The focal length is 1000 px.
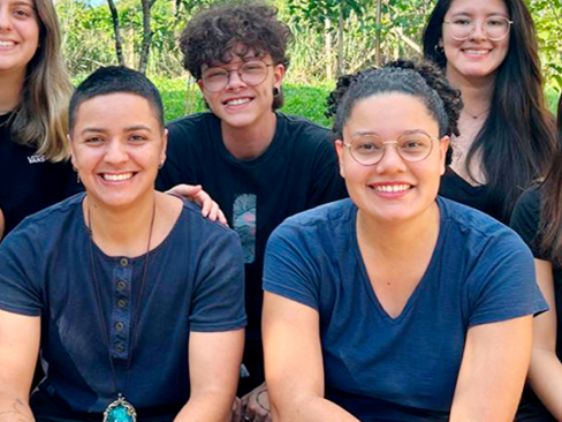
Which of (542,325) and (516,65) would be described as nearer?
(542,325)

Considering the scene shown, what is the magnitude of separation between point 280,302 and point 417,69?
78 cm

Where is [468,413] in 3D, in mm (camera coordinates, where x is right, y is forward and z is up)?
(438, 2349, -474)

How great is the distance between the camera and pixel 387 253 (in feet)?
8.37

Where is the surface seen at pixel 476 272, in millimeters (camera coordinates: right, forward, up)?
(479, 2477, -152)

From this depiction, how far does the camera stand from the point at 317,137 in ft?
11.3

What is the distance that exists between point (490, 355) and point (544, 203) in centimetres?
61

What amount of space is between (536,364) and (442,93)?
77cm

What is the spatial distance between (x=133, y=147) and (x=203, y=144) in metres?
0.81

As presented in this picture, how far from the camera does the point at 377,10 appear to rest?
9.32 metres

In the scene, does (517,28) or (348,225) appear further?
(517,28)

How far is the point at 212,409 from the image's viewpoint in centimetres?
249

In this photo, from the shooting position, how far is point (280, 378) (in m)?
2.44

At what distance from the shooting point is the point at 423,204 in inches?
96.9

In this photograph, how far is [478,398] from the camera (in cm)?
236

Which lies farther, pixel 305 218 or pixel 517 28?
pixel 517 28

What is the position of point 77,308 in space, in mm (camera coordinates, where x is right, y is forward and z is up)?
(-541, 2634, -259)

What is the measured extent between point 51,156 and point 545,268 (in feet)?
5.45

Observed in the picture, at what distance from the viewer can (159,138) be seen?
273cm

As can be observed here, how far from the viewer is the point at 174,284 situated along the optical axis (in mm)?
2639

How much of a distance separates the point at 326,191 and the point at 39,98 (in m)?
1.04
